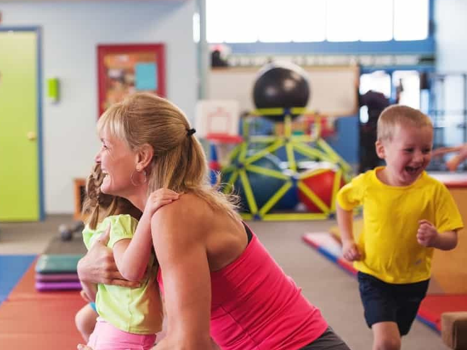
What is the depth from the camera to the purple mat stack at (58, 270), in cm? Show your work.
Edges: (35, 272), (77, 272)
True span across the line of sight ≈ 28.1 cm
Span in pixels = 77 - 35 = 42 px
Focal length ≈ 660 px
Distance = focal length × true span / span in pixels = 660 × 28.1 / 42 = 441.6 cm
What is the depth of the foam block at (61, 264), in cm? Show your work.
Edges: (36, 263), (77, 263)
True span across the line of sight ≈ 28.1 cm
Span in pixels = 77 - 36 = 41 px
Distance = focal length × true span / span in pixels = 660 × 28.1 / 41 = 452.3 cm
